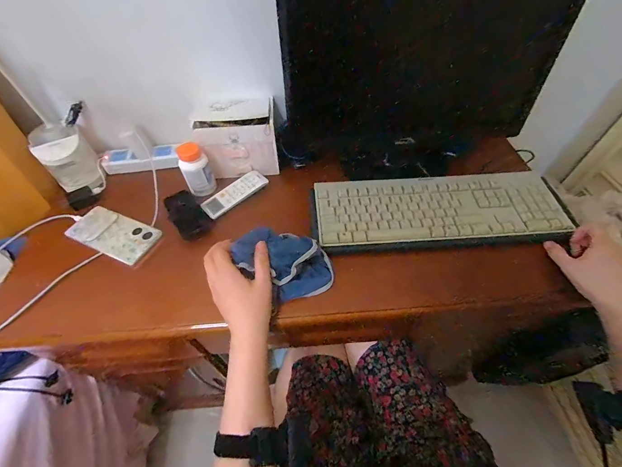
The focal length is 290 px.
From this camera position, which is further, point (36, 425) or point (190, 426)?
point (190, 426)

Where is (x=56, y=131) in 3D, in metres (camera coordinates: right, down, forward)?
(-0.512, -0.206, 0.588)

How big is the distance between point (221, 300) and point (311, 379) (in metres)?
0.273

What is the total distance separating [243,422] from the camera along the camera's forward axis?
0.337 m

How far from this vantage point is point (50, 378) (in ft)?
1.846

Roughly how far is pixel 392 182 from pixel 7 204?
753mm

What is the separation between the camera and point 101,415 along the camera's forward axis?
690 mm

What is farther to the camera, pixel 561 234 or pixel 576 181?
pixel 576 181

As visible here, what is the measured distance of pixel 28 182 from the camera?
0.545 metres

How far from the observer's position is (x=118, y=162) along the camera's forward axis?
2.043 feet

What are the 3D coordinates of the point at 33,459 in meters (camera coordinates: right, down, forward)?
(-0.510, 0.416, 0.538)

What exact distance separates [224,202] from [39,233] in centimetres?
32.8

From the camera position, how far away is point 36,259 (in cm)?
51.3

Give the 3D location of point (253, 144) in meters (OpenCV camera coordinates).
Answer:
(-0.110, -0.171, 0.564)

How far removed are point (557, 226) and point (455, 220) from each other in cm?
16.3

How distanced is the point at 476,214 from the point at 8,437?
0.907m

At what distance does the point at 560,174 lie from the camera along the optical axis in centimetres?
90.9

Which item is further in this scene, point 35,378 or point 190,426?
point 190,426

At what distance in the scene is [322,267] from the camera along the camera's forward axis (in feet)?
1.515

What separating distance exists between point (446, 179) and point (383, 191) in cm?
12.8

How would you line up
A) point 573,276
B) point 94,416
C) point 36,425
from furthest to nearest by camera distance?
point 94,416, point 36,425, point 573,276

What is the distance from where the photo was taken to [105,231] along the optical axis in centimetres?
52.2

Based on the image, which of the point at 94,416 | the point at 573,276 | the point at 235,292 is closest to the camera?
the point at 235,292
